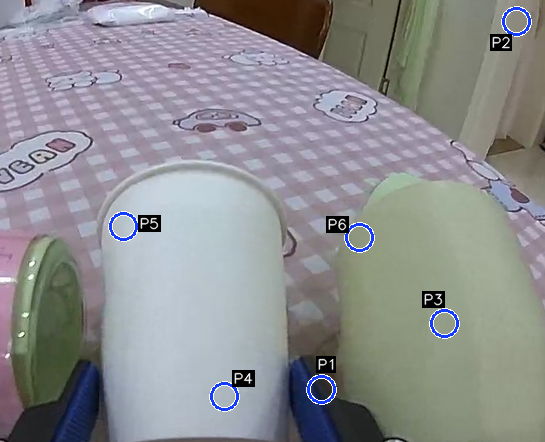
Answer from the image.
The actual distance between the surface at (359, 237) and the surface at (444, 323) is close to 4.6 cm.
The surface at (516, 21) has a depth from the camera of 165.4 cm.
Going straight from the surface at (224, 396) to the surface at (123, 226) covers 6.3 cm.
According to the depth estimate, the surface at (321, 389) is 9.9 cm from the camera.
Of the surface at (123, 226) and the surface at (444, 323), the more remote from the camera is the surface at (123, 226).
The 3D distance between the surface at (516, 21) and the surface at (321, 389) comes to 220.2 cm.
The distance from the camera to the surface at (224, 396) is 9.5 cm.
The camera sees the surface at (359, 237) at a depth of 14.4 cm.
